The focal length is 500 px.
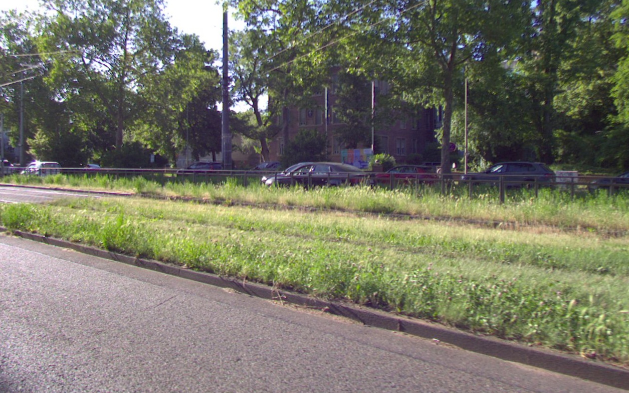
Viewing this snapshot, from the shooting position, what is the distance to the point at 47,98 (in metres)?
45.3

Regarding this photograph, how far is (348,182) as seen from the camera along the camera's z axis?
47.8ft

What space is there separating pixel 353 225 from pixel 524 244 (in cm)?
325

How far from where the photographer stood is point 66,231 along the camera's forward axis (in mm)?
8409

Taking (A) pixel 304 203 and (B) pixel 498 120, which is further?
(B) pixel 498 120

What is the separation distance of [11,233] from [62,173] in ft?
75.6

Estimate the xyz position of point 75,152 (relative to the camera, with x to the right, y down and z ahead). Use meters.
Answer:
(-22.65, -3.97, 44.94)

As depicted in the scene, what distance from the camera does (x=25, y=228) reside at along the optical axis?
31.1 feet

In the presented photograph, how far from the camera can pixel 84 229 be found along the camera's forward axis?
8602 millimetres

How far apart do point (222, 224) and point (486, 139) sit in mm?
32232

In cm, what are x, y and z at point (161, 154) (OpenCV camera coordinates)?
(-1925, -508, 6079)

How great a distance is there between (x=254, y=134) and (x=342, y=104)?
14712 mm

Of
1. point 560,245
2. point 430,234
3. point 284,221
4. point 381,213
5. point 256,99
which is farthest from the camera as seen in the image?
point 256,99

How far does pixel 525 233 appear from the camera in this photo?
33.1ft

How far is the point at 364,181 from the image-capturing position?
45.3ft

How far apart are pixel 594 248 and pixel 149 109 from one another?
36.5m

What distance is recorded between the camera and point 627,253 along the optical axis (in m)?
6.77

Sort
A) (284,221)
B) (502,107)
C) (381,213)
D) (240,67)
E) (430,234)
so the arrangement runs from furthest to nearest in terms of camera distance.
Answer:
(240,67) > (502,107) > (381,213) > (284,221) > (430,234)

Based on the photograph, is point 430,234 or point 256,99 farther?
point 256,99

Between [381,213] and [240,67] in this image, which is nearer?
[381,213]

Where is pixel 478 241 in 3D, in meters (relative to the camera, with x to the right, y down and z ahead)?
(2.56, 0.66, 8.23)

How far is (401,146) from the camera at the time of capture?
79690 mm

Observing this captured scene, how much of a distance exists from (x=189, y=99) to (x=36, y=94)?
584 inches
